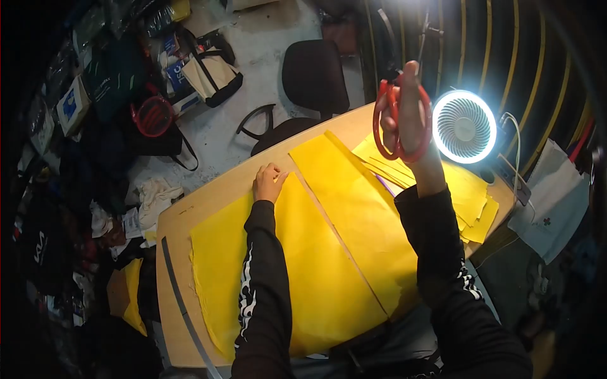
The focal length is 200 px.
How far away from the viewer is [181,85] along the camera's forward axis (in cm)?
71.4

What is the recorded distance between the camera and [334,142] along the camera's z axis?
563mm

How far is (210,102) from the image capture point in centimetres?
81.5

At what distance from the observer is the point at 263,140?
117.5 cm

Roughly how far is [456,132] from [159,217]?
3.419 ft

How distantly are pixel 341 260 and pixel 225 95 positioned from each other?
97.3cm

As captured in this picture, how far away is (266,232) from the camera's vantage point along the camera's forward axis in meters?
0.398

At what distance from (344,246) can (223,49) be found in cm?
105.9

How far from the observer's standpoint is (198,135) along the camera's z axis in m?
1.083

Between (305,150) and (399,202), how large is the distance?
1.192ft

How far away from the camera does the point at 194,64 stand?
65.5cm

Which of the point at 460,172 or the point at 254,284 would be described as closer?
the point at 254,284

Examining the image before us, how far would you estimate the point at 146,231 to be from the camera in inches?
41.69

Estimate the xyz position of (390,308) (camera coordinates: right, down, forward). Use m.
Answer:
(0.155, 0.214, 0.295)

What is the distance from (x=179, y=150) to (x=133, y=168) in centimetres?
47.2

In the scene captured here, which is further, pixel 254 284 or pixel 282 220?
pixel 282 220

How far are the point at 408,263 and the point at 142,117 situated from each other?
1217 millimetres

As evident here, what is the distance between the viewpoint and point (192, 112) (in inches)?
36.08

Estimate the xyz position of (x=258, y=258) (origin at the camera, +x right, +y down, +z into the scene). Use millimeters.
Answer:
(-97, 126, 361)

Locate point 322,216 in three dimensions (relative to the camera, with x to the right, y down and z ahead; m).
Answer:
(0.034, 0.051, 0.440)
